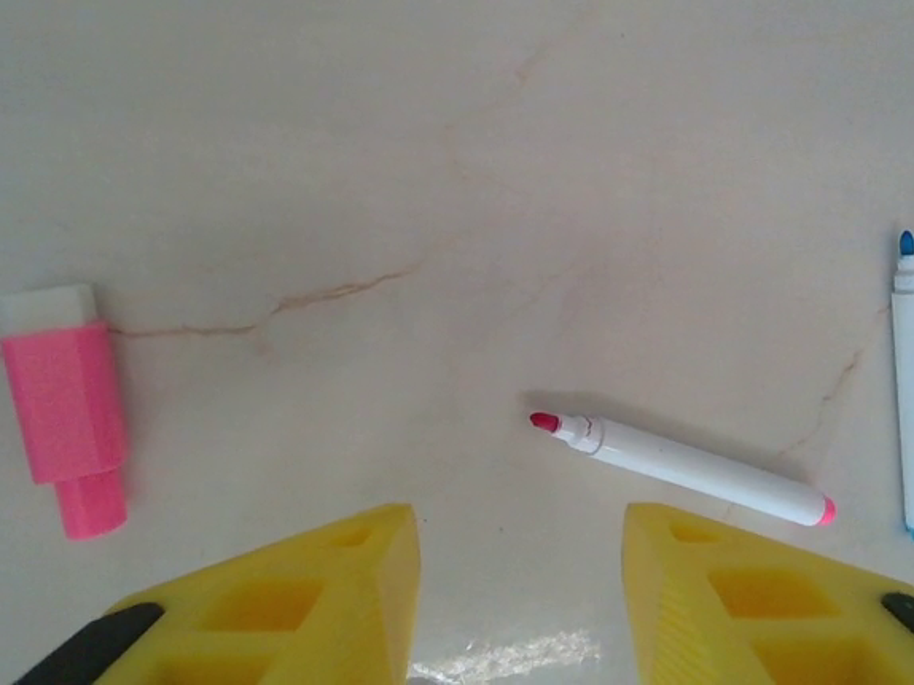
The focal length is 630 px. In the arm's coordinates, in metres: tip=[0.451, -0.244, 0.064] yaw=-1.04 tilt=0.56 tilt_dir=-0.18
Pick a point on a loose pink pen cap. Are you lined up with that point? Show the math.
Loose pink pen cap: at (69, 407)
Spot straight below the gripper: (447, 462)
Offset right in the picture ~ -0.064 m
Offset up in the picture ~ 0.019 m
Picture right, in the arm's axes = (cos(yaw), sin(yaw)) = (cos(-1.04), sin(-1.04)) = (0.506, -0.862)
Picture up, in the arm's axes = (-sin(yaw), cos(yaw)) = (0.862, 0.506)
Move = offset right * picture right + offset up * picture up = -0.064 * (0.506, -0.862) + 0.019 * (0.862, 0.506) = (-0.016, 0.065) m
Target = tip + move = (0.451, -0.244) + (-0.016, 0.065) = (0.435, -0.179) m
Distance to move = sqrt((-0.016)**2 + 0.065**2) = 0.067 m
Lined up (within 0.02 m)? 0.067 >= 0.02, so no
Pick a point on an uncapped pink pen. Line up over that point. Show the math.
Uncapped pink pen: at (685, 467)
Spot straight below the gripper: (447, 462)
Offset right in the picture ~ 0.059 m
Offset up in the picture ~ -0.008 m
Picture right, in the arm's axes = (cos(yaw), sin(yaw)) = (cos(-1.04), sin(-1.04)) = (0.506, -0.862)
Picture up, in the arm's axes = (-sin(yaw), cos(yaw)) = (0.862, 0.506)
Move = offset right * picture right + offset up * picture up = 0.059 * (0.506, -0.862) + (-0.008) * (0.862, 0.506) = (0.023, -0.055) m
Target = tip + move = (0.451, -0.244) + (0.023, -0.055) = (0.474, -0.299) m
Distance to move = sqrt(0.023**2 + (-0.055)**2) = 0.060 m
Lined up before moving (within 0.02 m)? 0.060 >= 0.02, so no
